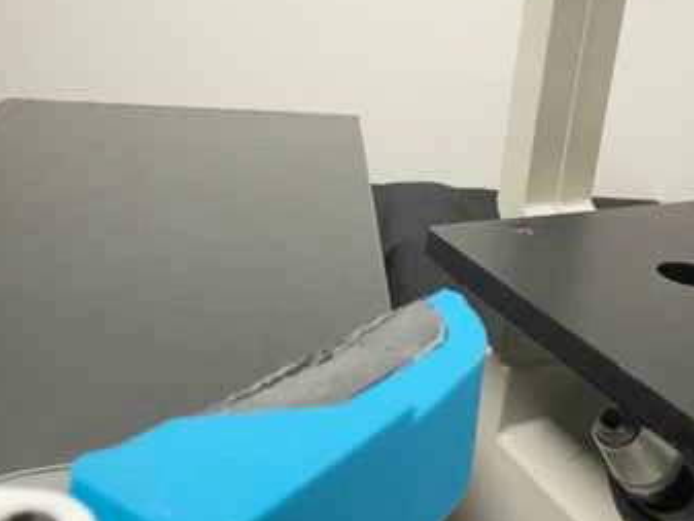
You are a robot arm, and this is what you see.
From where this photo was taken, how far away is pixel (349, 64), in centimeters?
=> 106.1
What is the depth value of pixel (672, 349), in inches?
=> 10.9
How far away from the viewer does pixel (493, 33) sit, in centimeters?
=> 105.2
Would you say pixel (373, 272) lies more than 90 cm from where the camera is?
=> no
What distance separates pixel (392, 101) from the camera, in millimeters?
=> 1079
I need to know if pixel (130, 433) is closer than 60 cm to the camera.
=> yes
